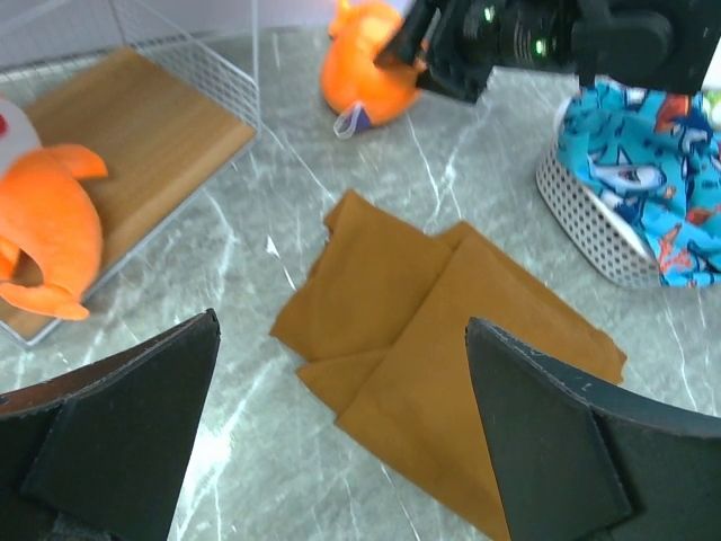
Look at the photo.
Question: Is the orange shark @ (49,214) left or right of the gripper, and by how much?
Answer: left: 0.238 m

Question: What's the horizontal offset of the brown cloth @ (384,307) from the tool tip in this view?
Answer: right: 0.025 m

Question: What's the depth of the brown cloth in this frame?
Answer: 0.364 m

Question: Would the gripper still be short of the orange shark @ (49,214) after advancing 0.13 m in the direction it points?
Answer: yes

